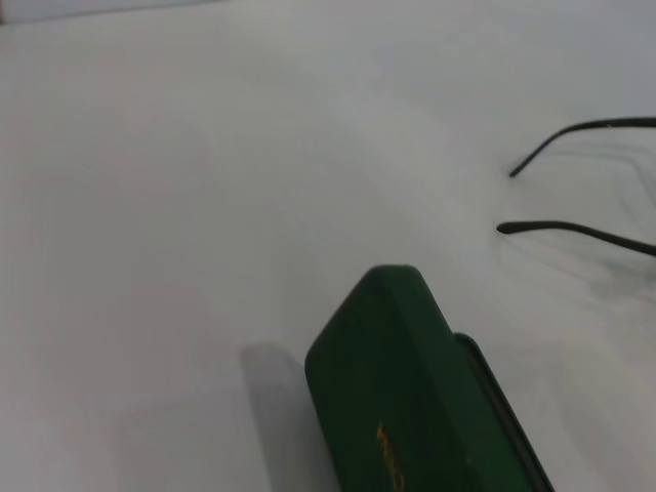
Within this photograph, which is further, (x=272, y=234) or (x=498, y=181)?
(x=498, y=181)

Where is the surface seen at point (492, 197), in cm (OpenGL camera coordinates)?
(10.6, 3.2, -38.9)

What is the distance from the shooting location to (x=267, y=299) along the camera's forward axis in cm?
28.7

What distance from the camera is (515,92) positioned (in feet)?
1.59

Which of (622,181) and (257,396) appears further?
(622,181)

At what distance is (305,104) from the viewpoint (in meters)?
0.40

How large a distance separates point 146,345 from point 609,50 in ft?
1.72

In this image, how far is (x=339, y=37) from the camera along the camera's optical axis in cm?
46.3

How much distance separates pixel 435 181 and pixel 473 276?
0.07 meters

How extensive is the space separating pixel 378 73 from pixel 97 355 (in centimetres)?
29.1

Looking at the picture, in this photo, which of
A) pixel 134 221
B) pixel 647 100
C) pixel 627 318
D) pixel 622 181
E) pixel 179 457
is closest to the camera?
pixel 179 457

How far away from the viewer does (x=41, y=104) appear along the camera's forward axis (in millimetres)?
328

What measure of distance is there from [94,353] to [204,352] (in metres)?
0.04

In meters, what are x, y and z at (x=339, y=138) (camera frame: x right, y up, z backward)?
(0.011, 0.068, -0.383)

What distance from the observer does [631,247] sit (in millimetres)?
388

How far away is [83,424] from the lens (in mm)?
228

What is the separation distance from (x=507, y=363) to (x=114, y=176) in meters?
0.21

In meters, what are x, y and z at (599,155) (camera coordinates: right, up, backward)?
(0.202, 0.068, -0.459)

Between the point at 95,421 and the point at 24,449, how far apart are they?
0.03 meters

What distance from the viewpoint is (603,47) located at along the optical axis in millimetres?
589

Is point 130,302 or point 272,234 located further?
point 272,234

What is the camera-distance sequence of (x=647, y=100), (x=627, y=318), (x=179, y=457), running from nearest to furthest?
(x=179, y=457), (x=627, y=318), (x=647, y=100)

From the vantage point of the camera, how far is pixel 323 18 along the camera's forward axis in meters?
0.47
